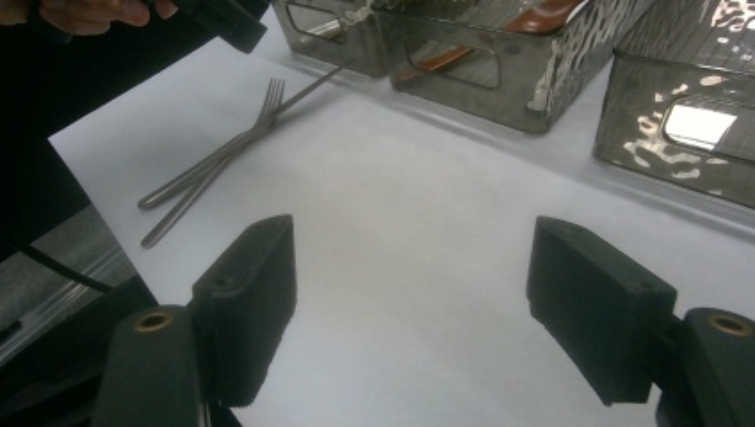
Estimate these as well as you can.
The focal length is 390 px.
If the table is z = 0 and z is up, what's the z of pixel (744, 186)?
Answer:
0.7 inches
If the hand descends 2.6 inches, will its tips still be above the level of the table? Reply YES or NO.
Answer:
YES
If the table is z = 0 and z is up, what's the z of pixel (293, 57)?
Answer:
0.0 inches
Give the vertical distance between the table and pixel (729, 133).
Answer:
1.8 inches
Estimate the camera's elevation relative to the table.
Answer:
8.1 inches
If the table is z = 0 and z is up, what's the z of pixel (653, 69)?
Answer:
2.9 inches
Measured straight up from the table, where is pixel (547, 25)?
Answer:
0.7 inches
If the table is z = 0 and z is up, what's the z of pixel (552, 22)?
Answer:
0.7 inches
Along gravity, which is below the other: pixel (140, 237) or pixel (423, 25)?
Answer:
pixel (140, 237)
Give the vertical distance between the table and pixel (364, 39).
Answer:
1.7 inches
